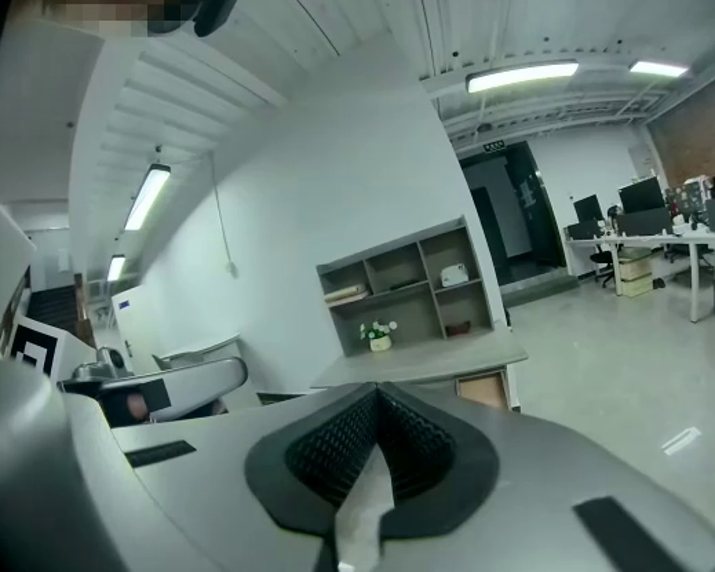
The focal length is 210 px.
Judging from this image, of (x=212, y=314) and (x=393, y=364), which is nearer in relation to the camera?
(x=393, y=364)

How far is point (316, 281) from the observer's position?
1.336 meters

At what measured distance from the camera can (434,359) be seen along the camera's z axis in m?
0.841

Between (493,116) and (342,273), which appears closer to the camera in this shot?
(342,273)

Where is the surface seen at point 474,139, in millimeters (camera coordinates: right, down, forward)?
(1653, -2140, 2348)

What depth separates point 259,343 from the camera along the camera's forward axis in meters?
1.651

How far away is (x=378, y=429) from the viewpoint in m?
0.100

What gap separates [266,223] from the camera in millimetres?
1437

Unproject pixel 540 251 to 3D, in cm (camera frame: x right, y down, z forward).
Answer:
(349.3, -65.2, 308.1)

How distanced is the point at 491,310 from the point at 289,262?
127.0cm

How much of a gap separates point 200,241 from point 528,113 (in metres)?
4.532

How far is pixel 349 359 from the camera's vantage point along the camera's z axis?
117.1cm

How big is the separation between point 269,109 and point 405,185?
1334mm

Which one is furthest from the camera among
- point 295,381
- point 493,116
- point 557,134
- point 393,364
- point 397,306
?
point 557,134

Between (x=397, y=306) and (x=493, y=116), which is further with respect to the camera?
(x=493, y=116)

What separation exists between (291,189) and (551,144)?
13.949ft

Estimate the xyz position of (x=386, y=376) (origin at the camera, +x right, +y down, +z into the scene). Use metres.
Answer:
(0.117, 0.388, 0.841)

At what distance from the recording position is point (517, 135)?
2241mm

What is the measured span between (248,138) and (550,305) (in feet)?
12.855

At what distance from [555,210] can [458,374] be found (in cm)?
375.5

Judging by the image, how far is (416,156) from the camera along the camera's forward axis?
3.226ft

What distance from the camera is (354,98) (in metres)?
1.048

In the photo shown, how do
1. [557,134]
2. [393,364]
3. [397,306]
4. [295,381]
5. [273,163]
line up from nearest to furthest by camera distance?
[393,364], [397,306], [273,163], [295,381], [557,134]
